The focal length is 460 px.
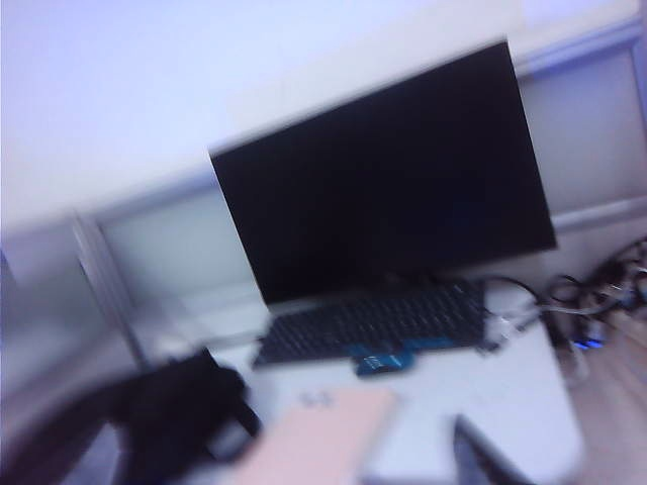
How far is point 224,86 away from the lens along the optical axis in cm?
95.2

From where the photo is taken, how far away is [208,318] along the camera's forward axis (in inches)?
43.47

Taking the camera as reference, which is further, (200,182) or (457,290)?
(200,182)

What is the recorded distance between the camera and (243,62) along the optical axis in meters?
0.93

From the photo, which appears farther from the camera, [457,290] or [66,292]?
[66,292]

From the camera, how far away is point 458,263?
2.538 ft

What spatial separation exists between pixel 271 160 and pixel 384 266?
10.97 inches

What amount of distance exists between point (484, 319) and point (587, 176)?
1.103 feet

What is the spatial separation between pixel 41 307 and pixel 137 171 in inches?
14.25

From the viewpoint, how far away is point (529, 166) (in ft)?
2.27

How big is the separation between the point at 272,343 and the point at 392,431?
372 mm

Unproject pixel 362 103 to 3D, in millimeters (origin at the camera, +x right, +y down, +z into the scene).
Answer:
(53, -222, 742)

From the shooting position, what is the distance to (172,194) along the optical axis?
1.04 m

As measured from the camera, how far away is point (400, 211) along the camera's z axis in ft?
2.55

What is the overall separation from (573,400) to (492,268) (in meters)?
0.29

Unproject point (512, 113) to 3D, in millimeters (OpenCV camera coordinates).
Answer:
(268, -187, 676)

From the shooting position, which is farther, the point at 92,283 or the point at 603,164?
the point at 92,283

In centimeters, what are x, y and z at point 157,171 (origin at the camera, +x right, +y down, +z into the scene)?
(-39.3, -15.9, 105.3)

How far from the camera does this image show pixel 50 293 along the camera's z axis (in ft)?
3.38

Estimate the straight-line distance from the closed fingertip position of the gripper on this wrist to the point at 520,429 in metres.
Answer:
0.49

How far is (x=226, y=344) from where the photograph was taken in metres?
1.05

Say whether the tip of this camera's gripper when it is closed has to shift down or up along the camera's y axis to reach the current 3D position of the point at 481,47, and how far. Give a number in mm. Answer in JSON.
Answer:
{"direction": "up", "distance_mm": 315}

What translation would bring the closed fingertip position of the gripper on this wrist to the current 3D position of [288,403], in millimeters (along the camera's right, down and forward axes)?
(-54, 214, 617)

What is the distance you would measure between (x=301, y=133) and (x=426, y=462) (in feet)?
1.76

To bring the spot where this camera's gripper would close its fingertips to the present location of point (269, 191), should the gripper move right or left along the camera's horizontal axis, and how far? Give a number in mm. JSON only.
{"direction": "left", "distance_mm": 102}
